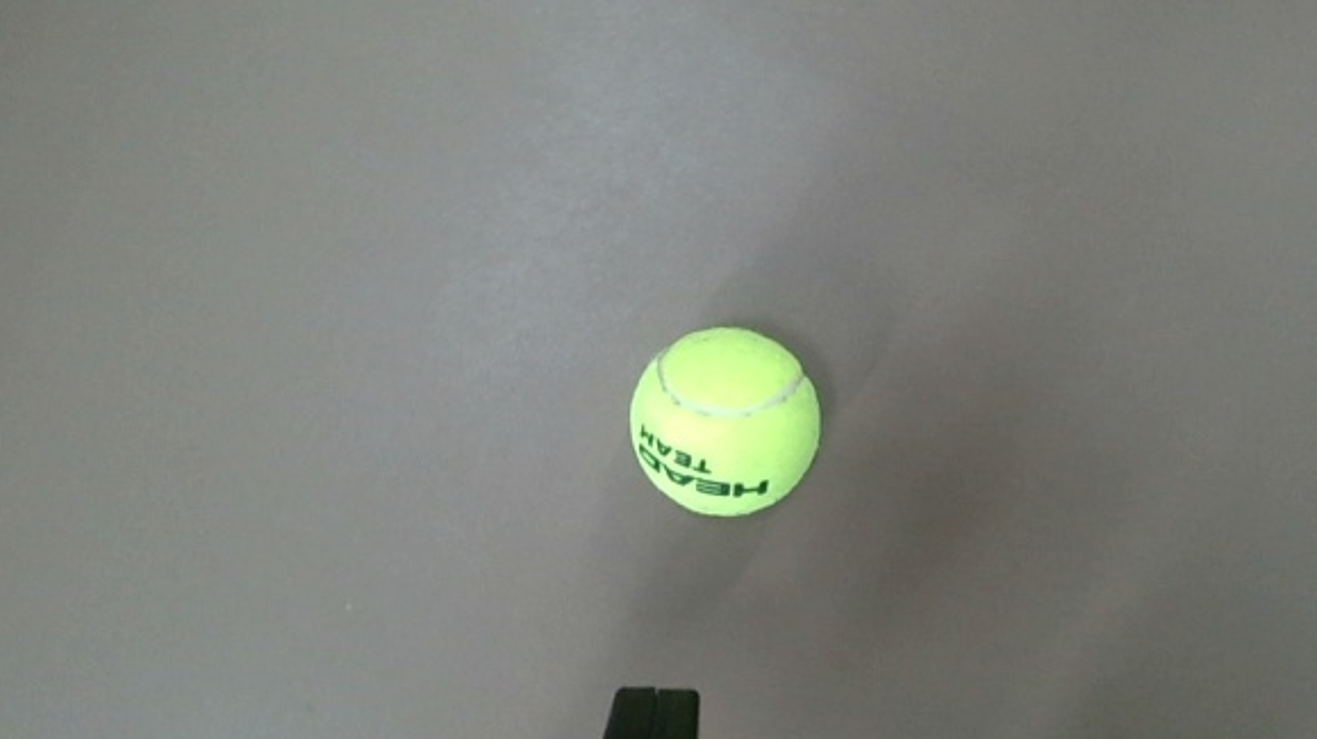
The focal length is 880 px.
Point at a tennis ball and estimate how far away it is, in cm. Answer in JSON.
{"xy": [726, 421], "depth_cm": 28.6}
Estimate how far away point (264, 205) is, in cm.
33.5
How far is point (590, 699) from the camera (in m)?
0.355
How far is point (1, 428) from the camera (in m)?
0.345
